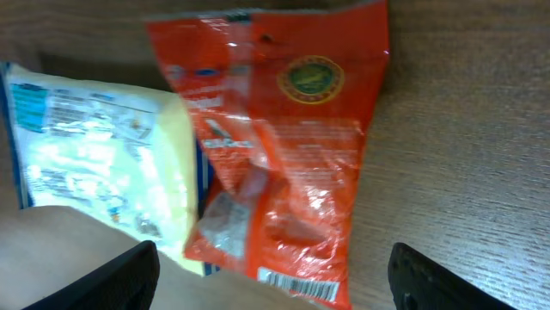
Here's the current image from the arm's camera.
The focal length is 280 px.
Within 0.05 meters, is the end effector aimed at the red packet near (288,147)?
yes
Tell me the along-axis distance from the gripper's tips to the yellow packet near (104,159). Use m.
approximately 0.106 meters
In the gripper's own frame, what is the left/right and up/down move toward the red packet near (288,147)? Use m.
right by 0.007 meters and up by 0.022 meters
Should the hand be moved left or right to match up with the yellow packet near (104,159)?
left
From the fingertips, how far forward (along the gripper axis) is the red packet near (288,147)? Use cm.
approximately 4.3 centimeters
